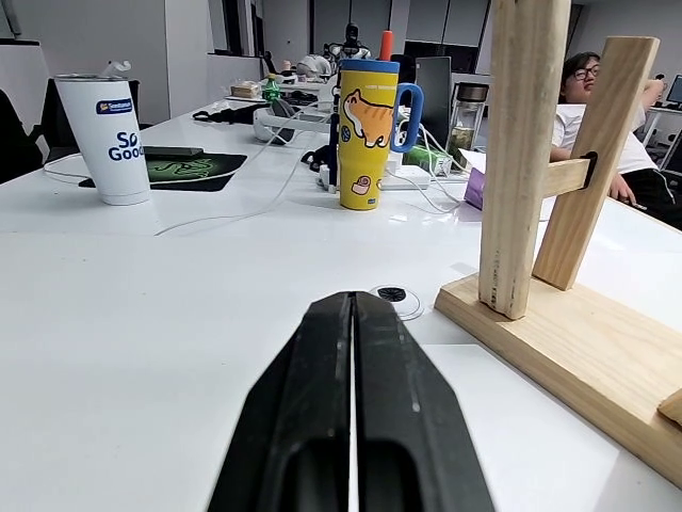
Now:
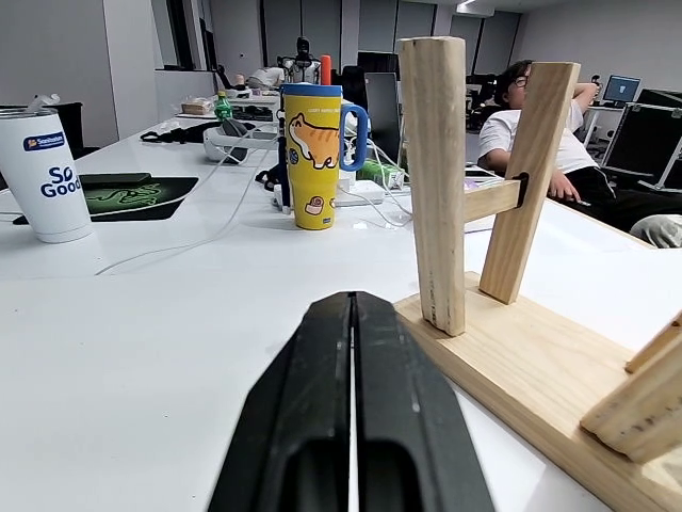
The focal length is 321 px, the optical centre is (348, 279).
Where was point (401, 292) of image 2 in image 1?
[449, 276]
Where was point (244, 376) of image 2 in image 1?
hidden
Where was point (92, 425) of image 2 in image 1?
[154, 365]
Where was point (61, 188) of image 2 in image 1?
[126, 152]
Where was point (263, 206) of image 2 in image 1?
[309, 185]
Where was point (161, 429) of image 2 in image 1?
[218, 375]
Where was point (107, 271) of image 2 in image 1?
[165, 233]
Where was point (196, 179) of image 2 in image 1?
[245, 157]
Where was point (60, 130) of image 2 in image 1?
[129, 97]
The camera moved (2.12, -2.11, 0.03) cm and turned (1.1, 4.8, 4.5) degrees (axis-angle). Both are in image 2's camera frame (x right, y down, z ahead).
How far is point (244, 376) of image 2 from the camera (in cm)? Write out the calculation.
Match in image 1: hidden, so can't triangulate
Depth ≈ 26.0 cm
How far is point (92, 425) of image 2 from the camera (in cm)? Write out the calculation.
Match in image 1: (154, 365)
Lens distortion: small
With the camera's turn undone = (154, 365) rotated by (-1.1, -4.8, -4.5) degrees = (122, 394)
Shift in y = 394 - 425 = -31 px
Pixels from centre = 394 - 279 = 115 px
Depth = (focal length · move down - pixels from centre · move ahead) / shift = (321 · (-2.11) - 115 · 0.03) / (-31) = (-677.31 - 3.45) / (-31) = -680.76 / (-31) = 22.0 cm
